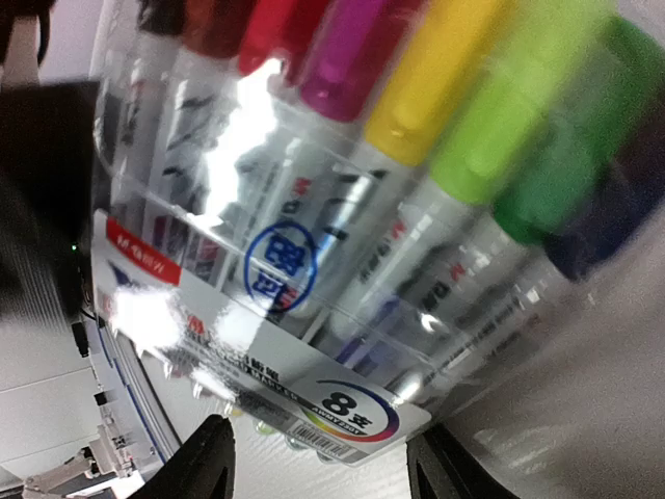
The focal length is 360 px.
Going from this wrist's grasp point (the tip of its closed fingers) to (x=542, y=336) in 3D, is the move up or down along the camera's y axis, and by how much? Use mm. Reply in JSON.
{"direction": "up", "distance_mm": 33}

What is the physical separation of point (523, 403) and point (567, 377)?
13 mm

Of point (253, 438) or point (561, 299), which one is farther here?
point (253, 438)

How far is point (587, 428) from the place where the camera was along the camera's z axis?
6.0 centimetres

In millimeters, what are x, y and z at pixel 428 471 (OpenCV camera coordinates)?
(25, 54, 74)

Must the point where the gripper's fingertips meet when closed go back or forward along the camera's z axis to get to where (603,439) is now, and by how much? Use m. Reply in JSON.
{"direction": "back", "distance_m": 0.037}

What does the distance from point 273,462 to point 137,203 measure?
0.15 metres

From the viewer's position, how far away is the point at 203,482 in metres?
0.07

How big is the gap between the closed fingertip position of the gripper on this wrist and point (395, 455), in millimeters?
27

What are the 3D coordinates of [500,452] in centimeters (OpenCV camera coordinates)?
(4.6, 5.3, 7.7)

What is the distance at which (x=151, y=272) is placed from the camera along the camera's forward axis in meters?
0.08

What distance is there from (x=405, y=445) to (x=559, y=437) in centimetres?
4.9

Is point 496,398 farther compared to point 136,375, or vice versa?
point 136,375

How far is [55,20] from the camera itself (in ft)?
1.02

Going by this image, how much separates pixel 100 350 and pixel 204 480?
1.967 ft

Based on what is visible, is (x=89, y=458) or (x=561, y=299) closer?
(x=561, y=299)

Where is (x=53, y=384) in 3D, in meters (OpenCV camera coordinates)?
(-1.404, 0.691, 1.394)

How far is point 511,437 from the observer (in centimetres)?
7.4

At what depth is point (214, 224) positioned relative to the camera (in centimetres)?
7.3

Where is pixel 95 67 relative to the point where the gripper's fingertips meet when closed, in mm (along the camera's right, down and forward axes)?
(-304, -292, 266)

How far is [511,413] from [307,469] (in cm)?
10.4

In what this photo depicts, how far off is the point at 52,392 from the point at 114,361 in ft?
5.47

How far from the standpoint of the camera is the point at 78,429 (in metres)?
1.77

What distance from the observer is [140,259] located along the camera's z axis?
0.269 ft

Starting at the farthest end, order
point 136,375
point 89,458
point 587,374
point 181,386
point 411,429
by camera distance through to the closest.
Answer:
1. point 89,458
2. point 136,375
3. point 181,386
4. point 411,429
5. point 587,374

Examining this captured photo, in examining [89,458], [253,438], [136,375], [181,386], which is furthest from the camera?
[89,458]

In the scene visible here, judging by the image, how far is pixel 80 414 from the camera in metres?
1.69
